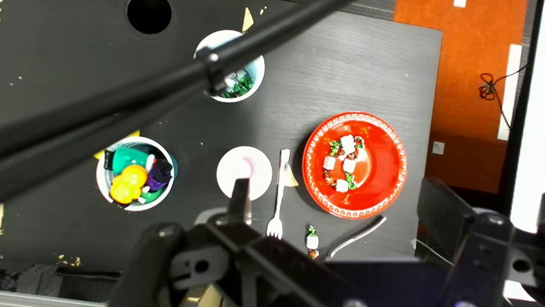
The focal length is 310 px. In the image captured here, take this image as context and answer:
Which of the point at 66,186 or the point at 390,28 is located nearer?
the point at 66,186

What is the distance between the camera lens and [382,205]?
52.6 centimetres

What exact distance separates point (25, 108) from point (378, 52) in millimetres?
605

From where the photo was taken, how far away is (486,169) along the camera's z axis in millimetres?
1422

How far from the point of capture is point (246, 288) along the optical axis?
9.8cm

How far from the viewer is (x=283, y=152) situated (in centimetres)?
54.5

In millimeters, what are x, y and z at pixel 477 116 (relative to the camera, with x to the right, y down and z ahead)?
(912, -171, 1413)

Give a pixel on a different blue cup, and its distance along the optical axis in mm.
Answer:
[101,181], 406 mm

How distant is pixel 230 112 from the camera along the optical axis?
540mm

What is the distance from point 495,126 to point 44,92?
165.4 centimetres

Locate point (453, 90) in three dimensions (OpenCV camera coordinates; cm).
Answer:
(79.8, -28.4, 139.8)

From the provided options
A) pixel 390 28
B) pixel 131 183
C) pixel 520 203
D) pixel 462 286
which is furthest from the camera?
pixel 520 203

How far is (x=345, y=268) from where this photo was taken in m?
0.09

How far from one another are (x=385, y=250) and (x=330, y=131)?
25.2 cm

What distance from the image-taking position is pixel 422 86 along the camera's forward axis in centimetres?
57.8

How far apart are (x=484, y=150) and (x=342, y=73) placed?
47.19 inches

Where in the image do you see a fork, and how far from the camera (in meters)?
[279,193], 0.549 meters

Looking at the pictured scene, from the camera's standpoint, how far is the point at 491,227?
11.0cm

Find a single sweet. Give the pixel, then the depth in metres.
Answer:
(313, 242), 0.556 metres

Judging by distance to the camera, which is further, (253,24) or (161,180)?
(253,24)

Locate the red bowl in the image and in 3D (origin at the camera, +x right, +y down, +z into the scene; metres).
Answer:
[389,188], at (0.195, 0.058, 0.530)
